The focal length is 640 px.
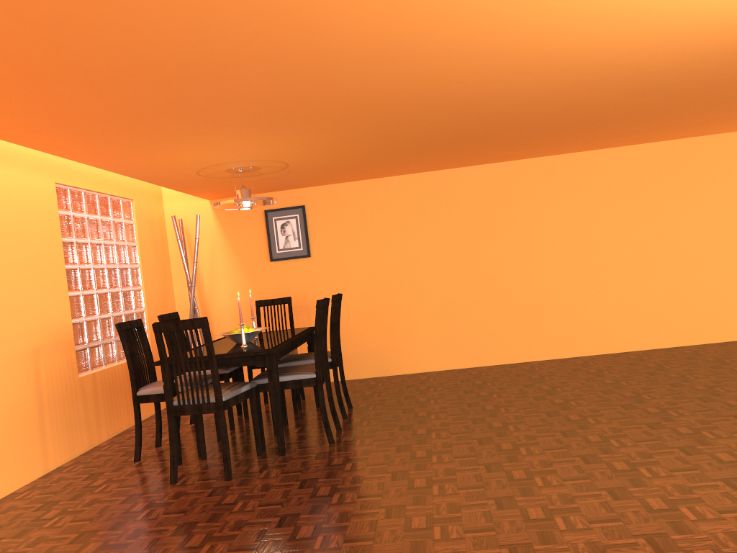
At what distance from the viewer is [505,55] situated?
2523 mm

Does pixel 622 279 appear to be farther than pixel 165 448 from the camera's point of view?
Yes

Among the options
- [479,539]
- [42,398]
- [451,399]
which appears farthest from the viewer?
[451,399]

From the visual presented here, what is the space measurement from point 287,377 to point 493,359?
245 cm

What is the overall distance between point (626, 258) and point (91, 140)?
165 inches

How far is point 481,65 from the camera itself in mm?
2627

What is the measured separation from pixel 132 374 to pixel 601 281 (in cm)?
377

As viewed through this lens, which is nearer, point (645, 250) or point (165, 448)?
point (165, 448)

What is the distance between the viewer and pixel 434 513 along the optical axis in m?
2.39

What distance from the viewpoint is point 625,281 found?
5.35 m

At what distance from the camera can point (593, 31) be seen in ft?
7.75

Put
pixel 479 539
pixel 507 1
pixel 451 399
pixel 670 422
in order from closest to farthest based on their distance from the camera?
pixel 507 1, pixel 479 539, pixel 670 422, pixel 451 399

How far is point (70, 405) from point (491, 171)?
144 inches

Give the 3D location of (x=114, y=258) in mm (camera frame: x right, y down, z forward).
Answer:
(-1884, -136, 4739)

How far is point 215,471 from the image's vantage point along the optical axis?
129 inches

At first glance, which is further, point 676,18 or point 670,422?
point 670,422

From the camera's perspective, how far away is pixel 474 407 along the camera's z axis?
4.01 m

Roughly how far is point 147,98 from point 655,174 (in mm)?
4290

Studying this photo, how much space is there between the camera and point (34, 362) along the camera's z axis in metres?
3.62

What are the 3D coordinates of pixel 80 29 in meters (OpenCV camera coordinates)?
(-0.83, -0.71, 1.83)

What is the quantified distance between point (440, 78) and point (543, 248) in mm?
2981

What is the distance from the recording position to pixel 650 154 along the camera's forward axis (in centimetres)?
531

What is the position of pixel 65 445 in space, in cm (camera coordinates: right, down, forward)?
(-182, 101, 383)
